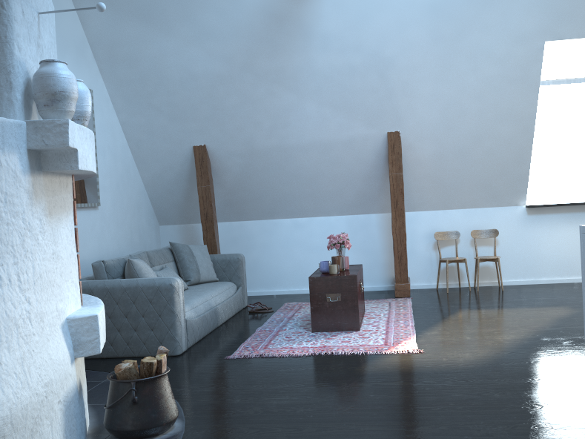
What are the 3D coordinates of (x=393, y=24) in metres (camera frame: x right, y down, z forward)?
(0.98, -1.91, 6.38)

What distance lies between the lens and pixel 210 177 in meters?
7.72

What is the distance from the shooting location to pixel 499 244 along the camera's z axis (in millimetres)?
7856

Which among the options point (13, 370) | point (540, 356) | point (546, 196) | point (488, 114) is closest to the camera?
point (13, 370)

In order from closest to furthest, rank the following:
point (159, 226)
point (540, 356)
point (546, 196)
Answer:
1. point (540, 356)
2. point (546, 196)
3. point (159, 226)

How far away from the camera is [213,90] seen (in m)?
7.08

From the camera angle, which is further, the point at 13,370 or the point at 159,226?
the point at 159,226

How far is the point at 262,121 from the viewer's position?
7.29 m

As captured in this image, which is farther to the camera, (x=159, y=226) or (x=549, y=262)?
(x=159, y=226)

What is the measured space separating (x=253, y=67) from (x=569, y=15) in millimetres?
3136

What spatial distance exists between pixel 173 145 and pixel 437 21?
3244mm

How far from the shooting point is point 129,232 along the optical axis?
7572 mm

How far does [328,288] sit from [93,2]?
11.9 feet

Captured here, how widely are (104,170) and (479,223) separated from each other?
4366mm

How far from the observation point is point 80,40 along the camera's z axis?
6.65m

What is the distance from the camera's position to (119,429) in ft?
11.0

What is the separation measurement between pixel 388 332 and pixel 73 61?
397cm

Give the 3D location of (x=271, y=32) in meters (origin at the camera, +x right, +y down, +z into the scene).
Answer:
(-0.21, -1.86, 6.56)

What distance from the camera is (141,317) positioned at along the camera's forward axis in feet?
17.1

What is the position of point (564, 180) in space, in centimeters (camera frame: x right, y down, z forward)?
(965, -138, 2295)

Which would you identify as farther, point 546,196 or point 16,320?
point 546,196

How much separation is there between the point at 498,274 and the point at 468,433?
490cm

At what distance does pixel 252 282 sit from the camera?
8.36 metres
